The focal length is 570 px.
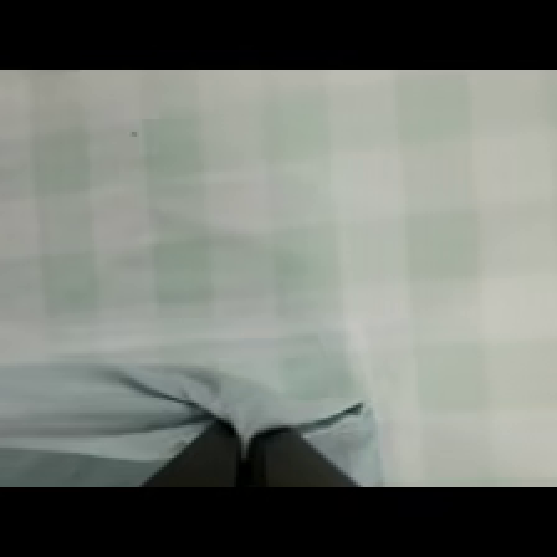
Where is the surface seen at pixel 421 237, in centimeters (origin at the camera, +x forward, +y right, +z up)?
(33.5, 10.5, 4.3)

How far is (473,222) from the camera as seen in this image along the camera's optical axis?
1.078 ft

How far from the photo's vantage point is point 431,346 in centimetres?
33.5

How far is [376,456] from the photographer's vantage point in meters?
0.341

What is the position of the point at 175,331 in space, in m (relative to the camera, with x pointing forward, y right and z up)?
(0.366, -0.043, -0.014)

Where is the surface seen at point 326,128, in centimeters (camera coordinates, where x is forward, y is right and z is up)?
(34.5, 5.2, 11.0)

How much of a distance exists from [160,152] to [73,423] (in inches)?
7.17

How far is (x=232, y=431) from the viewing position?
0.167 metres

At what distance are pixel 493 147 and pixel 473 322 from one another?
3.92 inches

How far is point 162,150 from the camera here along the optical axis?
36.6cm

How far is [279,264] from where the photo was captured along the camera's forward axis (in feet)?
1.156

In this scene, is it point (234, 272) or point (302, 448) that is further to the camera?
point (234, 272)

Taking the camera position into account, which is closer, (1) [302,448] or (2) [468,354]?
(1) [302,448]

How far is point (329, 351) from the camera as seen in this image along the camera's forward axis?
350mm

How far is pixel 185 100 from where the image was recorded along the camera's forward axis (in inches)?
14.38

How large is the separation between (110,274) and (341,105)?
17.9 centimetres

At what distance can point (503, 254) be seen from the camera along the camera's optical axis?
32.6 centimetres

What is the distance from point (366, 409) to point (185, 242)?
0.153m

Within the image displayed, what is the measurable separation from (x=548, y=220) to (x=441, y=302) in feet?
0.239

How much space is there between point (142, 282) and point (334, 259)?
0.405 feet

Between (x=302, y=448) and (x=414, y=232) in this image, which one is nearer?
(x=302, y=448)
